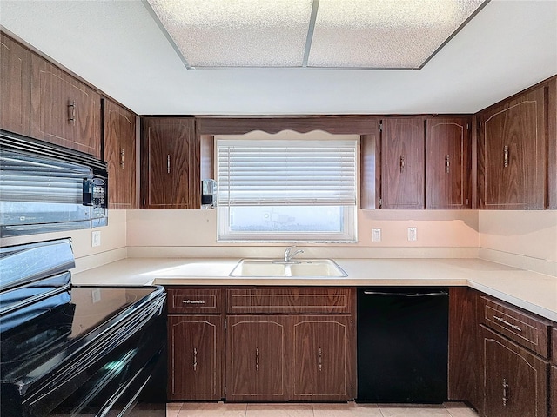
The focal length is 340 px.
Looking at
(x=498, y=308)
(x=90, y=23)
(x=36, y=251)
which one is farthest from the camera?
(x=498, y=308)

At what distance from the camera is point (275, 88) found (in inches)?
75.3

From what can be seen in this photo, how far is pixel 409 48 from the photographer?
135 cm

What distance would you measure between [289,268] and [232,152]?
1.07 m

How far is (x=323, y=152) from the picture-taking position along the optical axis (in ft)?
9.35

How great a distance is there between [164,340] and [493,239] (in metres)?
2.43

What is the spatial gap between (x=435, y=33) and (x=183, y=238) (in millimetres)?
2267

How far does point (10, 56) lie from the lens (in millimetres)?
1329

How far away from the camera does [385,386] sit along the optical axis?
213cm

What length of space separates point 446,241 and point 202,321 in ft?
6.54

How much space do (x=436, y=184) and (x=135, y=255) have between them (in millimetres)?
2431

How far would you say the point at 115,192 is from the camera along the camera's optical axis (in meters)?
2.20

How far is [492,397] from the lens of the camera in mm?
1892

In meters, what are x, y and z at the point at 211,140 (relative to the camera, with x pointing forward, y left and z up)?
(2.78, 0.54, 0.56)

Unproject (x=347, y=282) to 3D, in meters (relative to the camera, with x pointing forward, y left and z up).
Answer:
(2.11, -0.43, -0.46)

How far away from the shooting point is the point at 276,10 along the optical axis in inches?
42.9

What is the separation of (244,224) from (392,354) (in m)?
1.48

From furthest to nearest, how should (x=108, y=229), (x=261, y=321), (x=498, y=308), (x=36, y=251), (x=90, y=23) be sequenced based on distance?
(x=108, y=229)
(x=261, y=321)
(x=498, y=308)
(x=36, y=251)
(x=90, y=23)

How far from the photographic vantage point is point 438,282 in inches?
82.2

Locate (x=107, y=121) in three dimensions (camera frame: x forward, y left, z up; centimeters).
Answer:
(210, 105, 54)

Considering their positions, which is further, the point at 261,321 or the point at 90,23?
the point at 261,321

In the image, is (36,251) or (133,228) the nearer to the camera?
(36,251)

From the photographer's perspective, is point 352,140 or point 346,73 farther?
point 352,140
